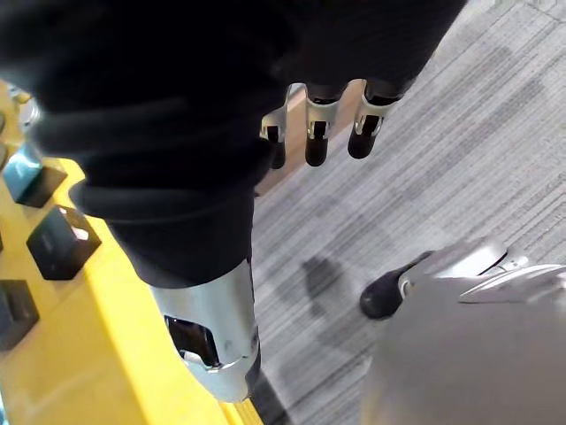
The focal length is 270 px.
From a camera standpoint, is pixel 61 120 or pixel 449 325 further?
pixel 449 325

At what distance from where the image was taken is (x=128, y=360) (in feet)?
1.514

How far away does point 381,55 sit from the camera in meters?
0.066

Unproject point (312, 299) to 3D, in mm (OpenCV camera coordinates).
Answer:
(80, 175, 598)

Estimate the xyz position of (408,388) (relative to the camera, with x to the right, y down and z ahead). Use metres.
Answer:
(0.074, 0.094, 0.151)

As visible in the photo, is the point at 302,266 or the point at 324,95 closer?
the point at 324,95

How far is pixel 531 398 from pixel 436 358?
1.39 inches

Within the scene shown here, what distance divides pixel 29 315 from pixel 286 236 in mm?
556

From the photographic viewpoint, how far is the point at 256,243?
66.9 centimetres

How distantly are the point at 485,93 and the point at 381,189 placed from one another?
0.280m

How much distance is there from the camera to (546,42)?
0.530 m

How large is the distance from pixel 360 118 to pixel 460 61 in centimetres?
62.4

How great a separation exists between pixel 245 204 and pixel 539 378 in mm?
127

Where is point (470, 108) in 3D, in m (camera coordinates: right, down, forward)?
(0.400, -0.232, 0.558)

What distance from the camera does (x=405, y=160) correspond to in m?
0.583

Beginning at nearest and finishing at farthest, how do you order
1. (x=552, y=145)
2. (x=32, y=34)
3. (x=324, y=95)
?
(x=32, y=34)
(x=324, y=95)
(x=552, y=145)

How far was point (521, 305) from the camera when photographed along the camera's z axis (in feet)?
0.380

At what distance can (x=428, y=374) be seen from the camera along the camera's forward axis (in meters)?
0.128

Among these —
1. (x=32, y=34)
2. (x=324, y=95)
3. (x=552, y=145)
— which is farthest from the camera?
(x=552, y=145)

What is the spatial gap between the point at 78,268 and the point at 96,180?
0.602 m

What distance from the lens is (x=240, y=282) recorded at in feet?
0.230

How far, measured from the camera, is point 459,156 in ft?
1.799

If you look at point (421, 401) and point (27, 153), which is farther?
point (27, 153)
